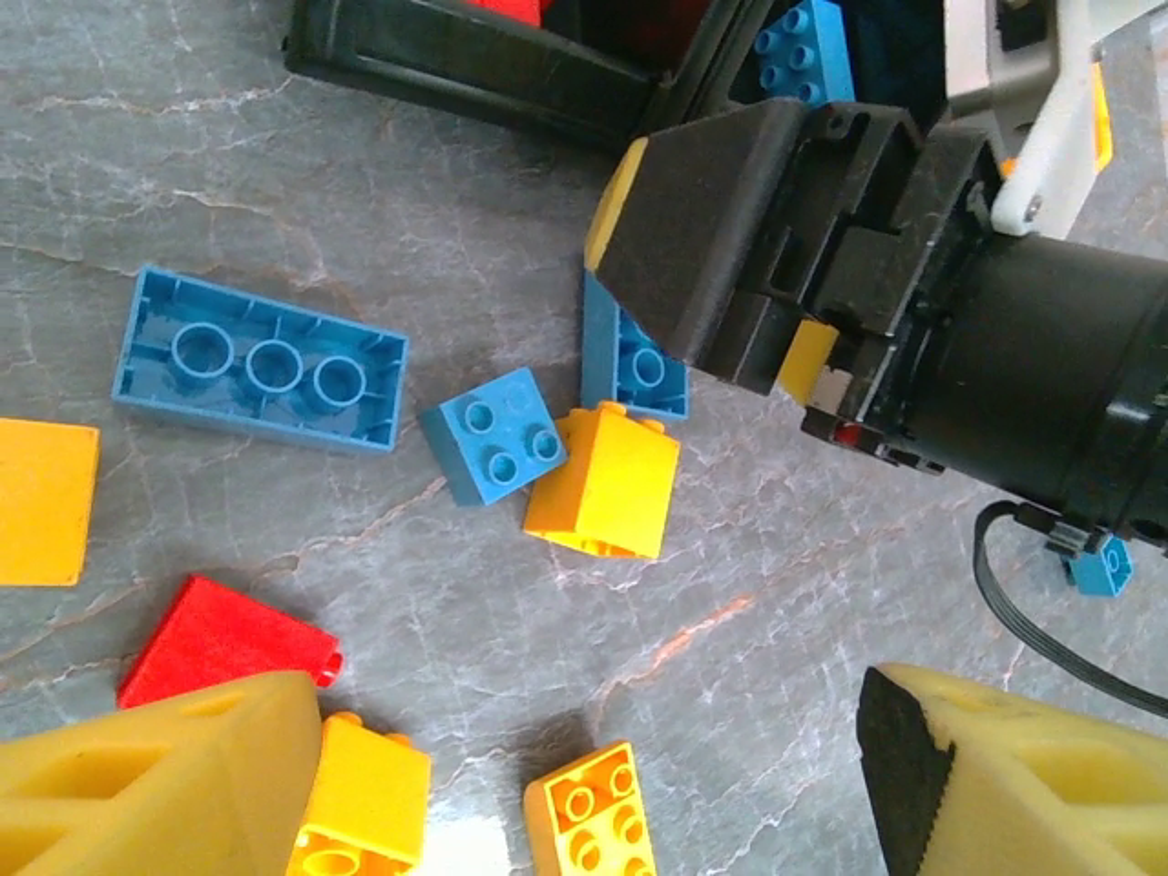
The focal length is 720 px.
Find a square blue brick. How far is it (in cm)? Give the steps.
Position in the image: (497, 435)
Edges: (442, 464), (550, 416)
Size in the image = sqrt((550 - 442)^2 + (464 - 416)^2) = 118 px
Real size: about 3.5 cm
Distance from the camera = focal length * real size / size in the image = 720 * 3.5 / 118 = 21.4 cm
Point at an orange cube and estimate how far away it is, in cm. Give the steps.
Position in the image: (603, 479)
Edges: (562, 465), (669, 501)
Size in the image = sqrt((669 - 562)^2 + (501 - 465)^2) = 113 px
Real size: about 3.6 cm
Distance from the camera = focal length * real size / size in the image = 720 * 3.6 / 113 = 22.9 cm
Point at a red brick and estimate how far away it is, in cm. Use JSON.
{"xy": [230, 639], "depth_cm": 16.8}
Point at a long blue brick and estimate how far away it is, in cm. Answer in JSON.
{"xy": [256, 360], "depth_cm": 17.8}
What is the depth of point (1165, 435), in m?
0.119
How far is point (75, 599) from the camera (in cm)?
16.5
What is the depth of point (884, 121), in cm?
13.9
